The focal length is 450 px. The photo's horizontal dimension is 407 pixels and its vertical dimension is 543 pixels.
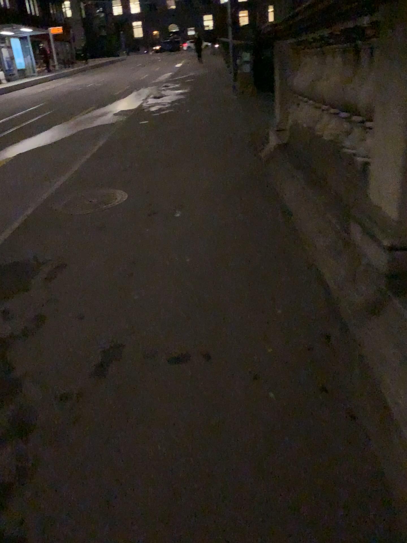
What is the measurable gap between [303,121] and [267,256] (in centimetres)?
133

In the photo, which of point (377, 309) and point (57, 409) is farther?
point (57, 409)

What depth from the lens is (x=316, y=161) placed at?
3156mm

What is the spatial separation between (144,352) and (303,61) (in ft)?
9.53

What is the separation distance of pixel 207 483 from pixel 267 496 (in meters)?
0.20

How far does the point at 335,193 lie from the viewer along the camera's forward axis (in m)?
2.51

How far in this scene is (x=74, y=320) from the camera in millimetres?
2527

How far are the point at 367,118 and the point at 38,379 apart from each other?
2.03 meters

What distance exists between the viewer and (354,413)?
1.69m

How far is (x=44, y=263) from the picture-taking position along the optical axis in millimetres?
3277

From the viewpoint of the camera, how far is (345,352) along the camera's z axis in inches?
71.5

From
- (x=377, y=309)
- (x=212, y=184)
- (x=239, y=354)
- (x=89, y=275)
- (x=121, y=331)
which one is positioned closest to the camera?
(x=377, y=309)

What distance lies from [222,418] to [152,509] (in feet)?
1.44

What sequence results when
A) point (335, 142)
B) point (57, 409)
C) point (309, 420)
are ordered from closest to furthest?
point (309, 420) < point (57, 409) < point (335, 142)

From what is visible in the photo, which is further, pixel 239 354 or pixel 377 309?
pixel 239 354

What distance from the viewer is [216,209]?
12.7ft

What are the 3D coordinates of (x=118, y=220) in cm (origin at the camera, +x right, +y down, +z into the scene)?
(-73, -39, 391)

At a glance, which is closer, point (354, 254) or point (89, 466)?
point (89, 466)

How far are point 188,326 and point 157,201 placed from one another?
2.17 m

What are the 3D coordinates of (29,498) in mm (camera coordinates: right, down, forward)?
(-587, 790, 1526)

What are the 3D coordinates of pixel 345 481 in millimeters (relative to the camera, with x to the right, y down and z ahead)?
(457, 689, 1436)

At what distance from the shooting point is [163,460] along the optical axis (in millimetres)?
1609

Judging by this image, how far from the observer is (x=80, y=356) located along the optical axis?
7.27 feet
